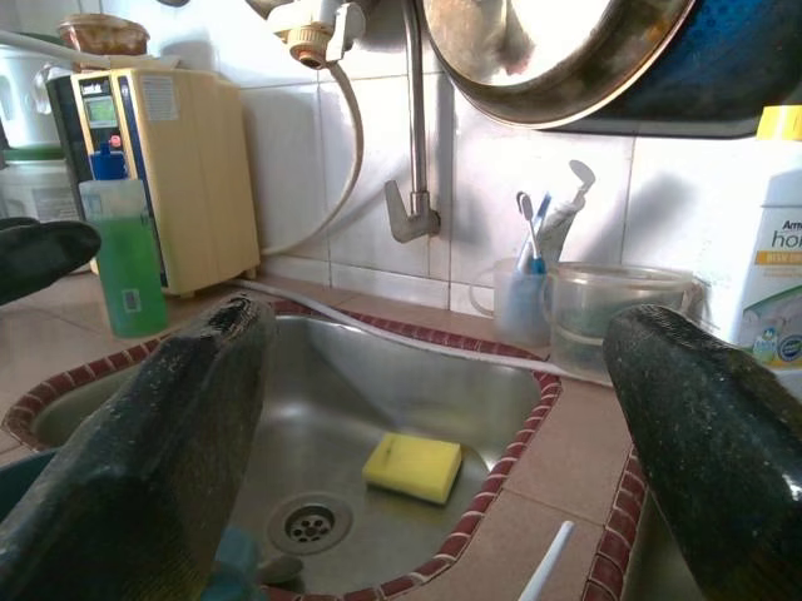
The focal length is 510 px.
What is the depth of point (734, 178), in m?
0.368
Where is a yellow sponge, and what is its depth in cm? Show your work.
Pixel: (416, 466)
Edges: (374, 452), (456, 476)
Span in the image = sqrt((456 - 374)**2 + (476 - 452)**2) = 85 px
Real span ~ 9.4 cm
Distance from the camera = focal length * real span / span in the image = 510 * 9.4 / 85 = 56.4 cm
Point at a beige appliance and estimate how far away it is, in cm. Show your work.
Pixel: (173, 122)
Edges: (153, 70), (181, 294)
Span in the image = sqrt((181 - 153)**2 + (294 - 70)**2) = 226 px
Real span ~ 26.0 cm
Distance from the camera = focal length * real span / span in the image = 510 * 26.0 / 226 = 58.7 cm
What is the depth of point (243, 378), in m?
0.082
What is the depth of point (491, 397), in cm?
51.9
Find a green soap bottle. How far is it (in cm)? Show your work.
Pixel: (113, 199)
Edges: (101, 146), (145, 335)
Span in the image = sqrt((145 - 101)**2 + (335 - 146)**2) = 194 px
Real span ~ 20.4 cm
Distance from the camera = focal length * real span / span in the image = 510 * 20.4 / 194 = 53.6 cm
